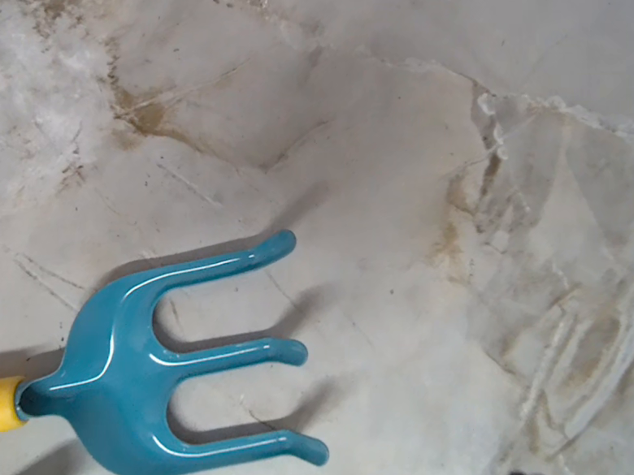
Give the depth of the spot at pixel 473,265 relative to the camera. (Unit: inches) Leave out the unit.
8
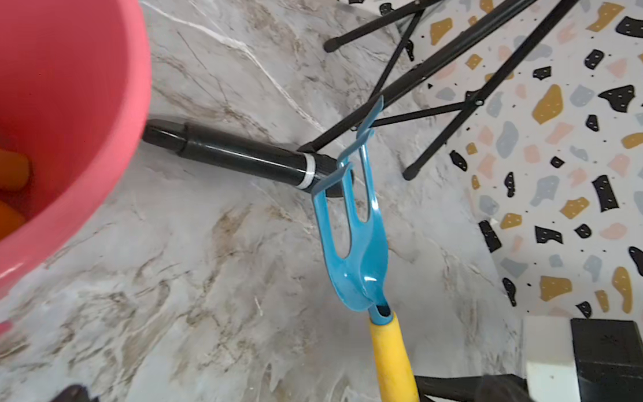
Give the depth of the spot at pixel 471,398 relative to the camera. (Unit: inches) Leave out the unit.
10
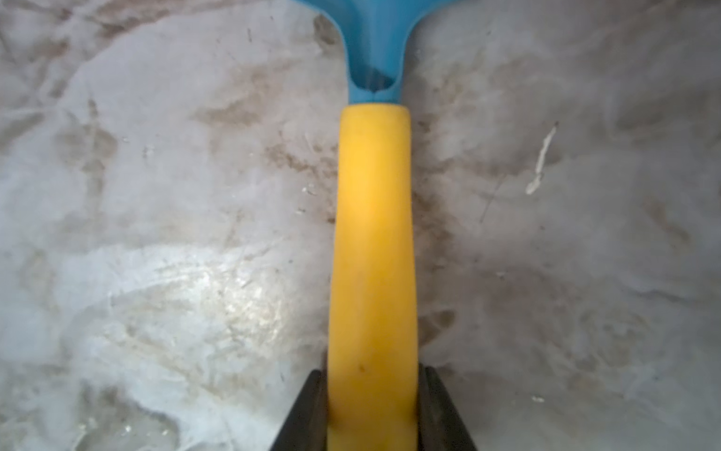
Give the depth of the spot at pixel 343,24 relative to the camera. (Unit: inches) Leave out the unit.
3
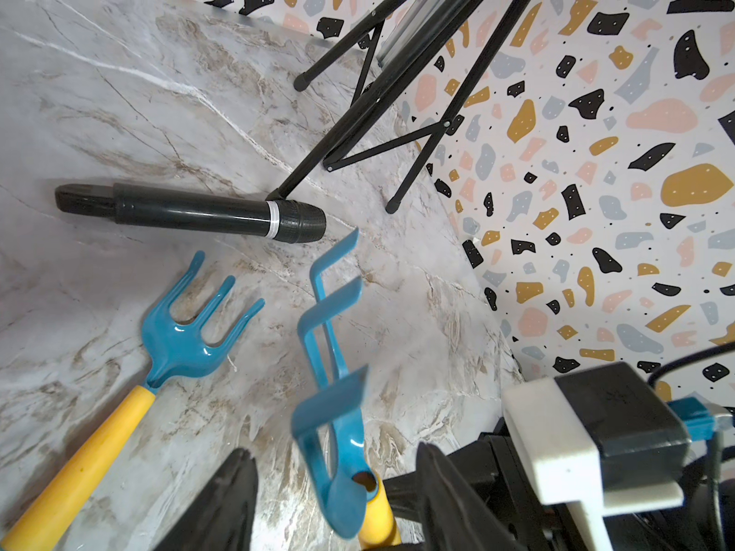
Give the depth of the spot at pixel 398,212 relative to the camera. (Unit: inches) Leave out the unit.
21
